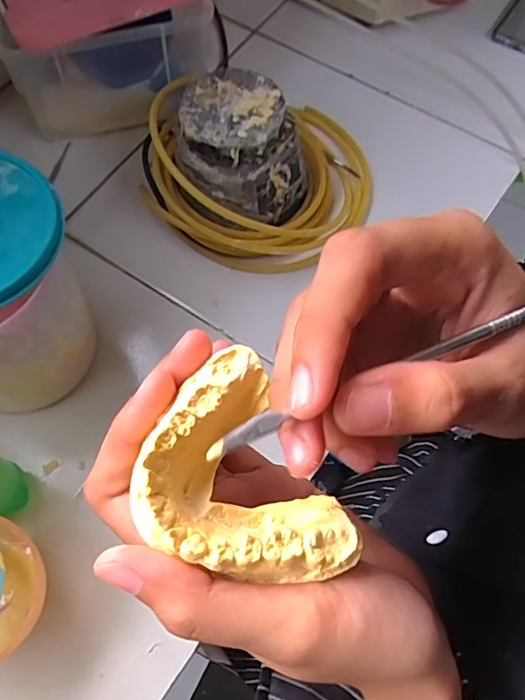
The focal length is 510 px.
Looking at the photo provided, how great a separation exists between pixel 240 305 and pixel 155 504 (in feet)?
1.455

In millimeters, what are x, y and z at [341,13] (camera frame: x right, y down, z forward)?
(94, -405, 703)

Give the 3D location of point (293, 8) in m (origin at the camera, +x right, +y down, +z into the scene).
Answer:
(0.036, -0.429, 0.730)

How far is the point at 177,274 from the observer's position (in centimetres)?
57.5

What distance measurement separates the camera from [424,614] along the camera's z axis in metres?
0.147

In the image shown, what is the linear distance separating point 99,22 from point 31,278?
0.319 m

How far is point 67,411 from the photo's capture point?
0.521 meters

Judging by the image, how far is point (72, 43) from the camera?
1.820 feet

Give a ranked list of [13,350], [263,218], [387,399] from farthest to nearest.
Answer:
[263,218]
[13,350]
[387,399]

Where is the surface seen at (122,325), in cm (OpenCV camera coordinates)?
(-15.4, -2.3, 56.1)

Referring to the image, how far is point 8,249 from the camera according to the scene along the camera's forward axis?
1.298ft

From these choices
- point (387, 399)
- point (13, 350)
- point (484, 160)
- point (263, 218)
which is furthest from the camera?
point (484, 160)

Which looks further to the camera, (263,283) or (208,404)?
(263,283)

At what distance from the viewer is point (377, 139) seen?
73.9 centimetres

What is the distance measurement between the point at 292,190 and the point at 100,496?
487mm

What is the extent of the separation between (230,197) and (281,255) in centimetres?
8.0

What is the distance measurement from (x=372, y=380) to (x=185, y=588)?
7.2 centimetres

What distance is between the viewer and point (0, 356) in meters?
0.398

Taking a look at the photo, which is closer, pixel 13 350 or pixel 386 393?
pixel 386 393

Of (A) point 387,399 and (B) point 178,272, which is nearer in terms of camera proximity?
(A) point 387,399

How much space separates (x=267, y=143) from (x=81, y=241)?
232 mm

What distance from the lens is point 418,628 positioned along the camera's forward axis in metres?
0.143

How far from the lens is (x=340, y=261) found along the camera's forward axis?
13.4 centimetres
